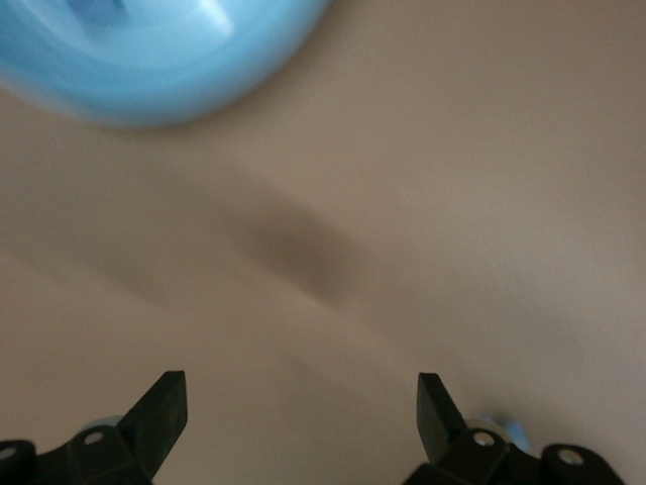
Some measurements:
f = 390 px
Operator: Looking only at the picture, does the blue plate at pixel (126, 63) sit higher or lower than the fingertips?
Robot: higher
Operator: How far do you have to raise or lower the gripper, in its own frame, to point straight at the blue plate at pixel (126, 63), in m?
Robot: up by 0.145
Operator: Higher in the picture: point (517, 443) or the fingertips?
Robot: the fingertips
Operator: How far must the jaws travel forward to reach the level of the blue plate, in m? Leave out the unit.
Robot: 0.026
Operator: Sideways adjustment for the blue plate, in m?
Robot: left by 0.081
